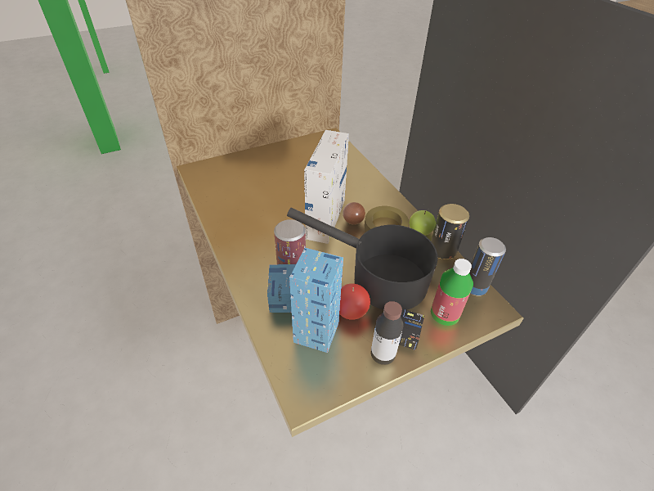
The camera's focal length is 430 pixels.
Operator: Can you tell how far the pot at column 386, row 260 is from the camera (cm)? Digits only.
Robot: 100
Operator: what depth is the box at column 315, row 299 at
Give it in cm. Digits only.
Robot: 72
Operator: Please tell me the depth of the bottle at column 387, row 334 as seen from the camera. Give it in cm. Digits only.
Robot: 74
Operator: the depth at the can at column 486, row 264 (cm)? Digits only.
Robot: 86
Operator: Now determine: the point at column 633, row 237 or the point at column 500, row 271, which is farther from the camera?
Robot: point at column 500, row 271
